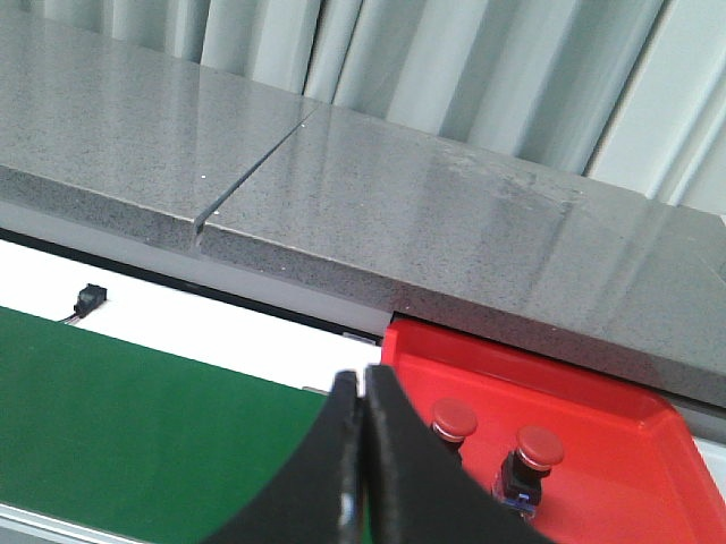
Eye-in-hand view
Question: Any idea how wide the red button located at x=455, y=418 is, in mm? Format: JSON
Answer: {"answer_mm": 36}

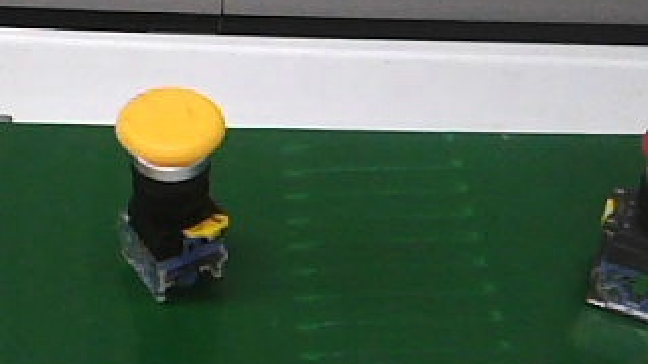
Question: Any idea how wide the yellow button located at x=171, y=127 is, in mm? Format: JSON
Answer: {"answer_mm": 37}

